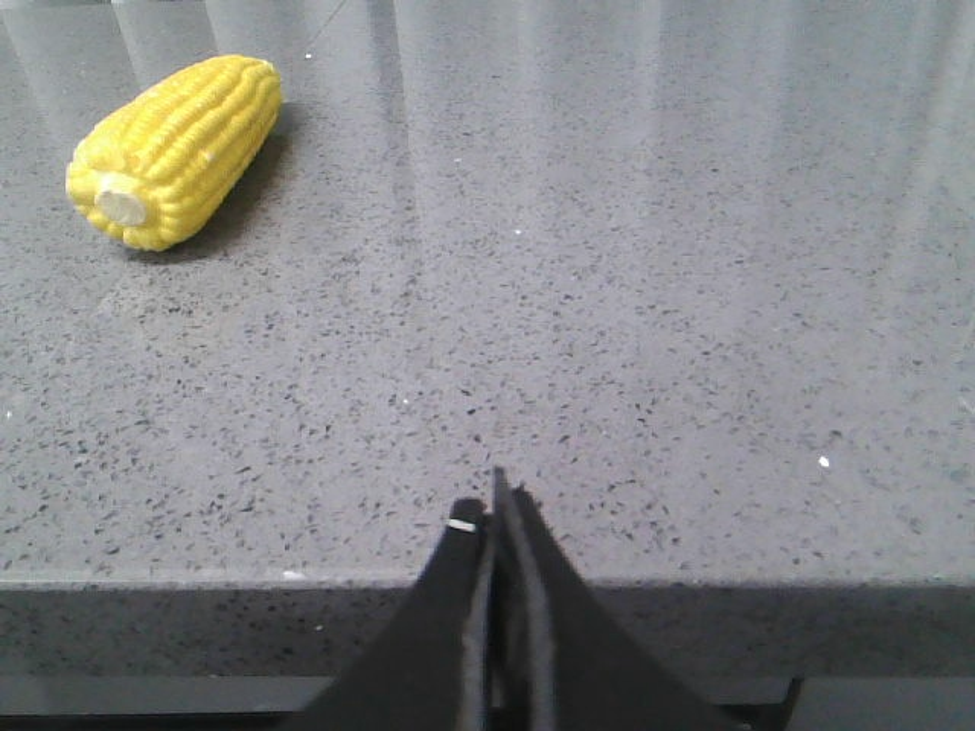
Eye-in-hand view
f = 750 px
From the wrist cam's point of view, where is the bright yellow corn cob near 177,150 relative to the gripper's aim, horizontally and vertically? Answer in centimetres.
Move 11.6cm to the left and 4.2cm up.
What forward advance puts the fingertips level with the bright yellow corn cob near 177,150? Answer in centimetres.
About 18.4cm.
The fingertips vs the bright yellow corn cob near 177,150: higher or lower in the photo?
The fingertips are lower in the photo.
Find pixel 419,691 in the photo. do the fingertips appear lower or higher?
The fingertips are higher in the photo.
